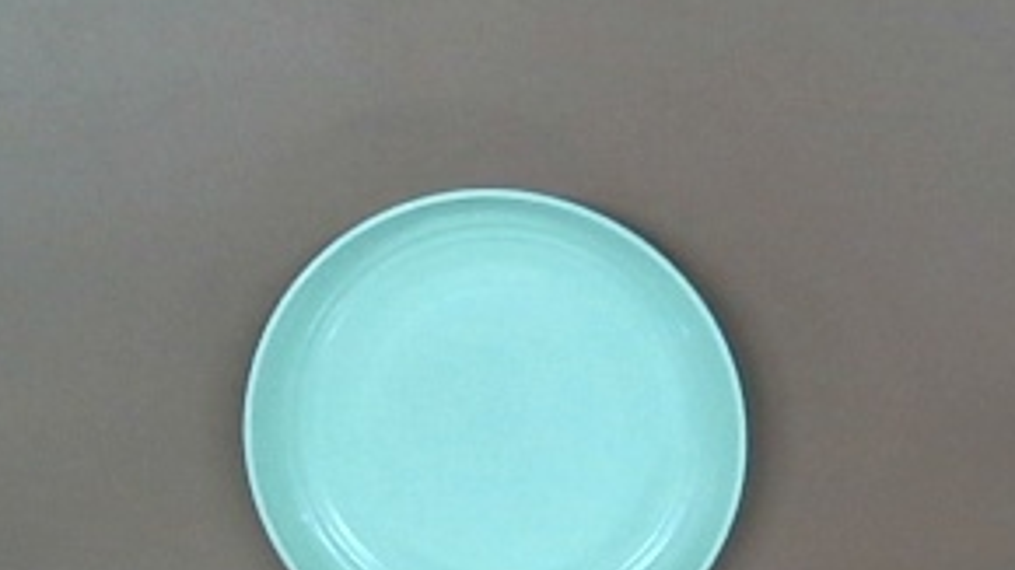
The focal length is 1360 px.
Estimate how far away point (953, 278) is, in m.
0.543
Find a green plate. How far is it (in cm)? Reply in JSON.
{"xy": [498, 438], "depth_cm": 55.4}
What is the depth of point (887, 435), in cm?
55.7
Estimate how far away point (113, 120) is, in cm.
53.7
